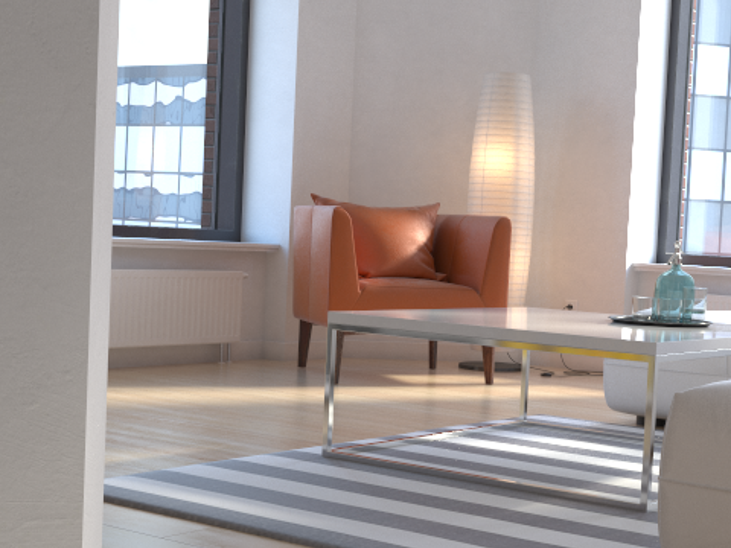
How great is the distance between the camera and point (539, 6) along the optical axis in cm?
745

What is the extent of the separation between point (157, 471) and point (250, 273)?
134 inches

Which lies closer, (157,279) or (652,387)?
(652,387)

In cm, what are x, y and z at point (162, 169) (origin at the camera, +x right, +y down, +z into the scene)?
(-101, -52, 701)

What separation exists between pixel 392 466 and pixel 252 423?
3.28 feet

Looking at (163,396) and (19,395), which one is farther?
(163,396)

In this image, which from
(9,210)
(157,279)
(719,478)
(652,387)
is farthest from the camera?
(157,279)

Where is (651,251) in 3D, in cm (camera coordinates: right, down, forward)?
(156, -12, 729)

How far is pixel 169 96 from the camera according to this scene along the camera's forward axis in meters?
7.02

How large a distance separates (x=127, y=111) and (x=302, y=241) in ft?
3.64

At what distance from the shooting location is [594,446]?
441 cm

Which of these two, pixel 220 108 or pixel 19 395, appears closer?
pixel 19 395

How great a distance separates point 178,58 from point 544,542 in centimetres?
461

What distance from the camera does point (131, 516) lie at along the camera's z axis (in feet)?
10.4

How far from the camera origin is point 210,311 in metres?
6.72

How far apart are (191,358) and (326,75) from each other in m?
1.66

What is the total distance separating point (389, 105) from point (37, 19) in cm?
653

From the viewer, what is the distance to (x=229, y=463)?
152 inches

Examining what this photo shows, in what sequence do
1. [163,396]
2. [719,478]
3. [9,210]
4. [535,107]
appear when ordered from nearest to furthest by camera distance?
[9,210]
[719,478]
[163,396]
[535,107]

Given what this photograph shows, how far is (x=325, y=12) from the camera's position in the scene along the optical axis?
718 cm

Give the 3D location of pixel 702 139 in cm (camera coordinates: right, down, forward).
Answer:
(185, -75, 731)

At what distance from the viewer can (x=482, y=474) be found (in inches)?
151

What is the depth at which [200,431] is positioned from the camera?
14.9 ft
